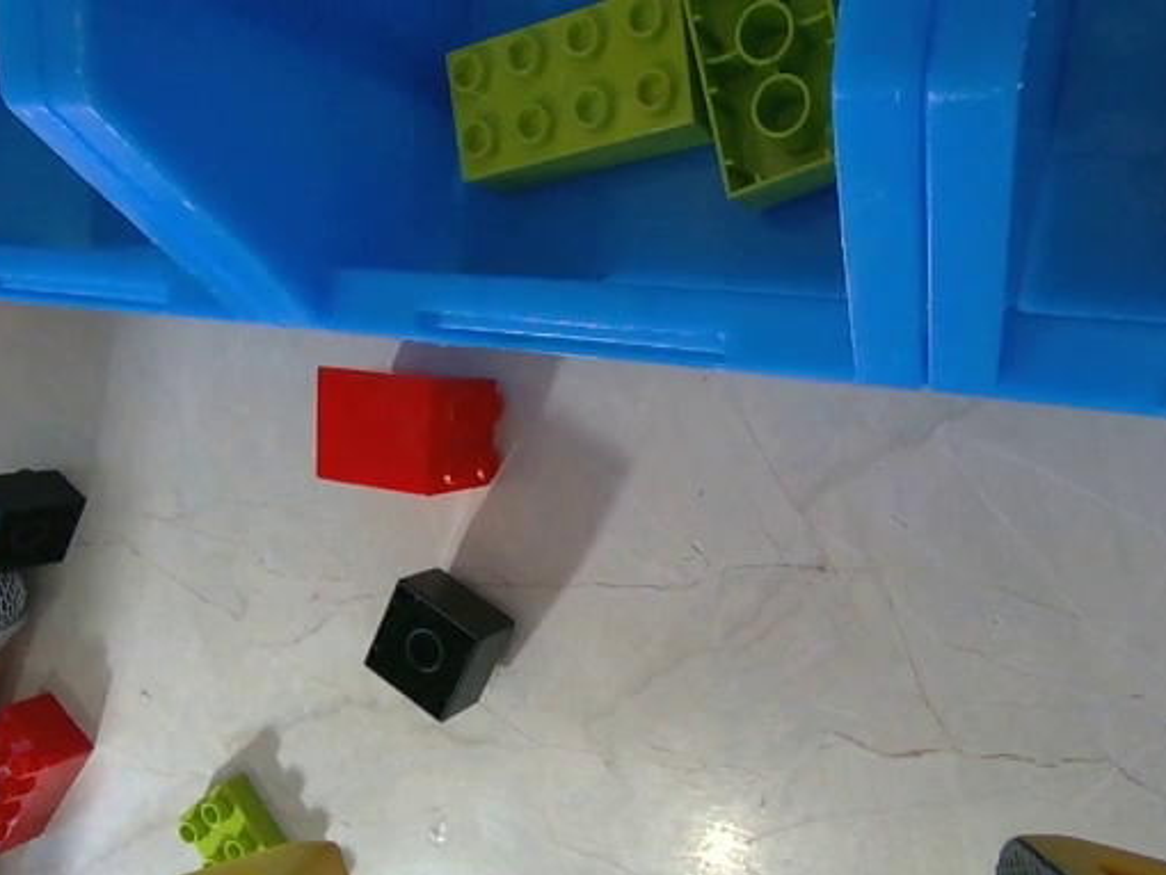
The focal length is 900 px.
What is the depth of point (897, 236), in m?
0.13
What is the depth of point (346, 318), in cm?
21.0
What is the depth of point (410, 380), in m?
0.24
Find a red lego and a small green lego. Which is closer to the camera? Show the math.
Red lego: at (398, 432), depth: about 24.0 cm
Small green lego: at (591, 90), depth: about 21.1 cm
Compare the depths: 21.1 < 24.0
Closer to the camera: small green lego
